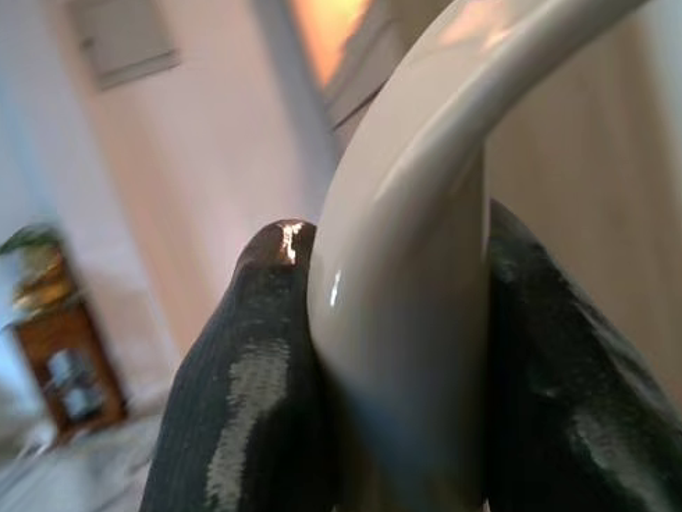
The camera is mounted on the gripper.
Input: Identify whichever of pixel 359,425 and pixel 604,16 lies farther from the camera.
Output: Pixel 604,16
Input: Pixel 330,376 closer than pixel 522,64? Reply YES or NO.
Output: YES
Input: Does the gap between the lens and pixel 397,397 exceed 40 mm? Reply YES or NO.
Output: YES
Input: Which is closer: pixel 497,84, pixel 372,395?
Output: Pixel 372,395
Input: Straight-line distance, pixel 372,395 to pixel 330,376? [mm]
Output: About 5 mm
